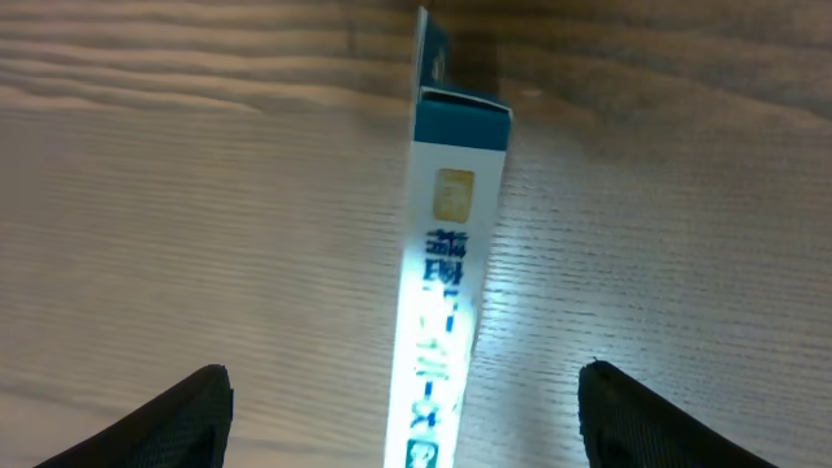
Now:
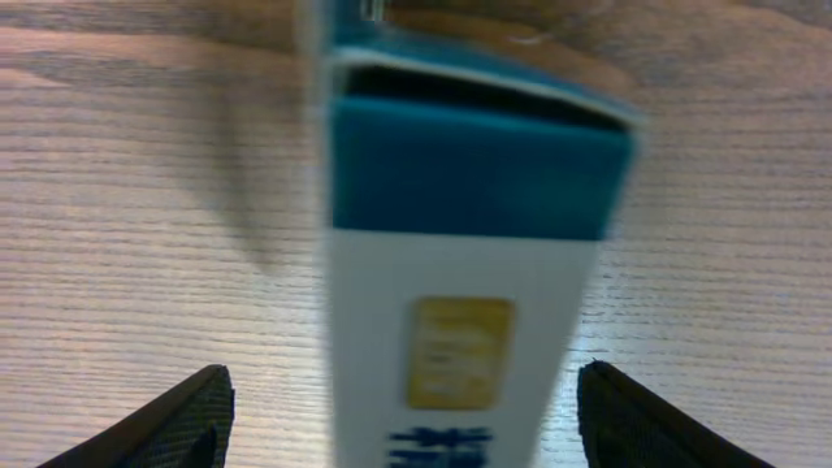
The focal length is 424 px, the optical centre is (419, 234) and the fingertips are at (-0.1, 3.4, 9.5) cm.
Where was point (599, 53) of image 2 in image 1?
[577, 102]
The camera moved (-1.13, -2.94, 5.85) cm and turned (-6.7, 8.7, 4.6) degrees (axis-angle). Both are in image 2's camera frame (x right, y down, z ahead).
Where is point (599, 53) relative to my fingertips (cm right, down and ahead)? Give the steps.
In image 1: (577, 102)
Lens distortion: small
Without the rotation = (577, 102) rotated by (6.7, -8.7, -4.6) degrees = (500, 42)
Parallax in x = 500 - 599 = -99 px
Pixels from centre = 500 - 419 = 81 px
Depth = (focal length * move right - pixels from centre * move ahead) / parallax = (424 * (-1.13) - 81 * 5.85) / (-99) = (-479.12 - 473.85) / (-99) = -952.97 / (-99) = 9.6 cm
Right of the camera = (x - centre x) * depth / focal length = (599 - 419) * 9.6 / 424 = 4.1 cm
Down from the camera = (y - centre y) * depth / focal length = (53 - 234) * 9.6 / 424 = -4.1 cm
Offset = (right, down, depth) - fingertips = (4.1, -4.1, 9.6) - (-0.1, 3.4, 9.5) = (4.2, -7.5, 0.1) cm
Would closing now pinch that exact spot? no
